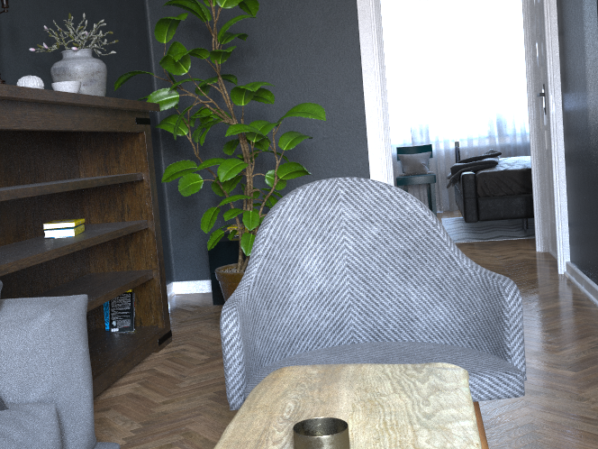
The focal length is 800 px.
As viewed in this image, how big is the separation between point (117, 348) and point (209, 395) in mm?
674

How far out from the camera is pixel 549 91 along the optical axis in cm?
483

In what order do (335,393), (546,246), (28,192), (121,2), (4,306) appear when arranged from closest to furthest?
(335,393), (4,306), (28,192), (121,2), (546,246)

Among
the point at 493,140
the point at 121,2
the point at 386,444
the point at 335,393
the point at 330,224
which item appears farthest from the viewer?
the point at 493,140

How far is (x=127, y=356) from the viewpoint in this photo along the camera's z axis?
10.9 feet

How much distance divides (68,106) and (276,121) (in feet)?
7.53

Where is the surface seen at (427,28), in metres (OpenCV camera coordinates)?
(1.46, -2.24, 9.27)

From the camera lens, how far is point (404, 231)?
195 cm

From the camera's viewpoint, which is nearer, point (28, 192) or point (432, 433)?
point (432, 433)

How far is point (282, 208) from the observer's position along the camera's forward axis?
6.32 ft

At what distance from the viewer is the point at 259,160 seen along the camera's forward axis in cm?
515

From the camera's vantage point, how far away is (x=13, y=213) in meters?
3.21

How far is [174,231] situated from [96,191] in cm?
144

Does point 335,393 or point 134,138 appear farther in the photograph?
point 134,138

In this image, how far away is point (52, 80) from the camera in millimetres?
3412

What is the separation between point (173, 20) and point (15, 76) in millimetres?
939

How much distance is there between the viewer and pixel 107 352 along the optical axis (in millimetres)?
3404

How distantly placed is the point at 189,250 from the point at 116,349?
1.87 metres

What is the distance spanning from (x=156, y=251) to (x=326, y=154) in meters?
1.65

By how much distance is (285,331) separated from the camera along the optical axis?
190cm

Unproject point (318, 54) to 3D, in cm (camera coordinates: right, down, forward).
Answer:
(12, -106, 502)

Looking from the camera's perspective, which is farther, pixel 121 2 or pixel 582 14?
pixel 121 2

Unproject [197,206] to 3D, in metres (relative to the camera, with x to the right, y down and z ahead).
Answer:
(-0.67, -0.12, 5.25)
